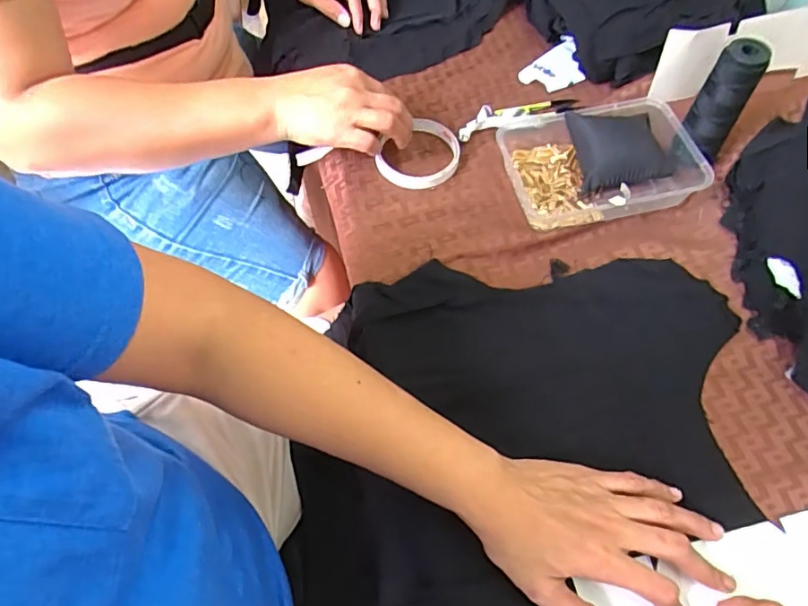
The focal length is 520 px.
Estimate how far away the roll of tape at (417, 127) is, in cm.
51.9
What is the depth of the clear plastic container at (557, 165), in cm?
50.3
